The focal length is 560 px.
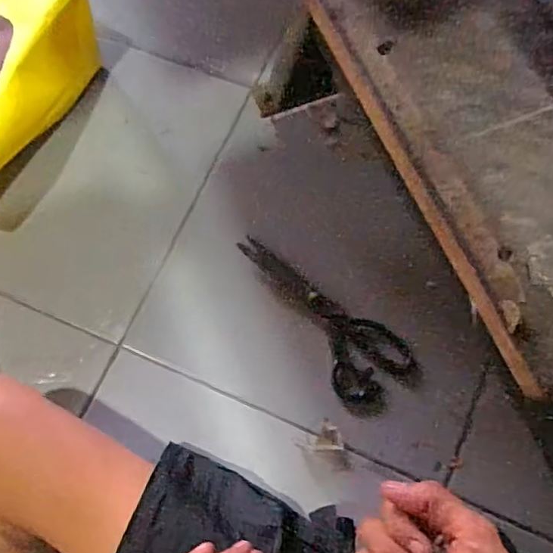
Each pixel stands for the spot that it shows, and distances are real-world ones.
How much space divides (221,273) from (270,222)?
3.44 inches

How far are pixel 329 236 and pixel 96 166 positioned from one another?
0.353 meters

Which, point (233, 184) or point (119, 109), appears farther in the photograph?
point (119, 109)

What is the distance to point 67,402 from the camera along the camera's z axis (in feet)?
2.023

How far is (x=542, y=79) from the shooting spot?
1.622 ft

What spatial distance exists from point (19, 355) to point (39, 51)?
36.7cm

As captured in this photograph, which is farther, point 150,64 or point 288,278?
point 150,64

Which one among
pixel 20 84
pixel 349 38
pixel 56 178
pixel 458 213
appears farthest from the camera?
pixel 56 178

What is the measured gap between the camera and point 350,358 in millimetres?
662

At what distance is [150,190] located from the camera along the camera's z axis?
85.8 cm

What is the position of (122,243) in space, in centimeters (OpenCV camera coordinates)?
(-24.3, -4.9, 85.4)

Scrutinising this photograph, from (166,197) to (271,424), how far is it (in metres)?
0.413

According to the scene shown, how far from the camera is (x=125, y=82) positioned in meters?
0.787

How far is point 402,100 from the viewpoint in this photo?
0.480 metres

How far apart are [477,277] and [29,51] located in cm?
55.1

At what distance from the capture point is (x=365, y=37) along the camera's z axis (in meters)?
0.505

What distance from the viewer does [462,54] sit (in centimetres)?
51.0

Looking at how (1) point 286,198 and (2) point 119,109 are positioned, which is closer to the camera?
(1) point 286,198

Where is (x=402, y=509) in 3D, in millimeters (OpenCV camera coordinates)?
(79, 151, 354)

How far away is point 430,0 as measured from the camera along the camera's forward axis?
0.532 m

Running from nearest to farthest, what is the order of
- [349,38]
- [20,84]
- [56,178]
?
[349,38] < [20,84] < [56,178]

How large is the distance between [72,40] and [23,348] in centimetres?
39.3

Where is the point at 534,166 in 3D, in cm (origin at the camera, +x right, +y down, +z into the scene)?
(19.5, -8.2, 47.0)
